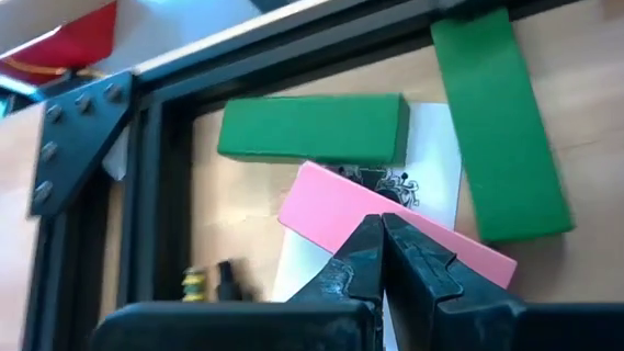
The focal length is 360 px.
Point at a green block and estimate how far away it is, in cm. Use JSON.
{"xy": [522, 211], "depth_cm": 10.2}
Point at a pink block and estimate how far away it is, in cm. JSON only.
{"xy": [327, 205], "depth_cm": 11.1}
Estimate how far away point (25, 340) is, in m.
0.149
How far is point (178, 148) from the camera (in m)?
0.156
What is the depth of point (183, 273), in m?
0.145
